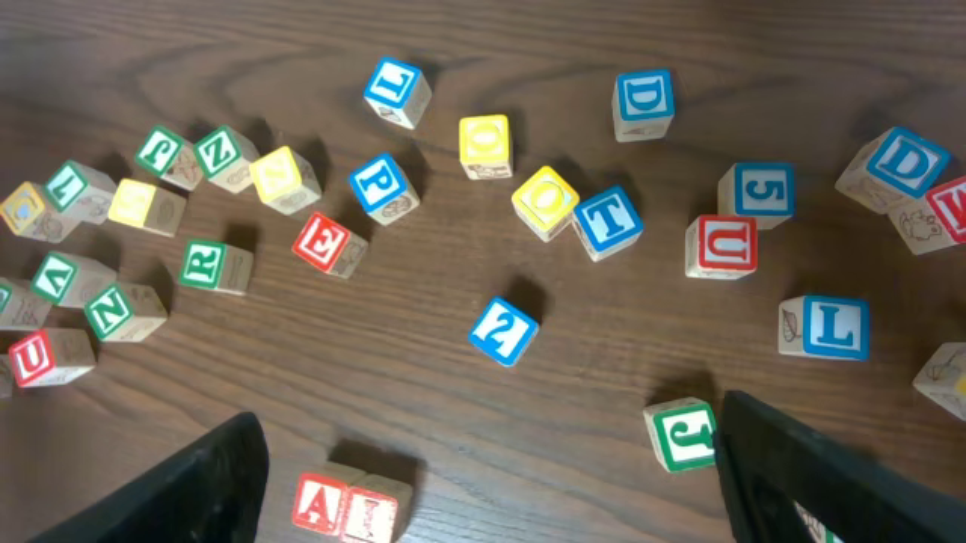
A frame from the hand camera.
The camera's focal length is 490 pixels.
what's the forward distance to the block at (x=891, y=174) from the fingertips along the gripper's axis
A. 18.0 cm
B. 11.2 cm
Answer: A.
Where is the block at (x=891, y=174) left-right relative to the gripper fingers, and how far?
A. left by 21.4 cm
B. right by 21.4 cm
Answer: B.
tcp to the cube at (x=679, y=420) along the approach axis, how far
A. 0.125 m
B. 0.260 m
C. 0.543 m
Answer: A.
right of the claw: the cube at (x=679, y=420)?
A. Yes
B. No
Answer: A.
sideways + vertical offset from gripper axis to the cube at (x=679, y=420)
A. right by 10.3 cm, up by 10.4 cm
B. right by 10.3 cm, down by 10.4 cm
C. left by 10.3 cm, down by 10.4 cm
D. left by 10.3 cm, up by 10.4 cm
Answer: B.
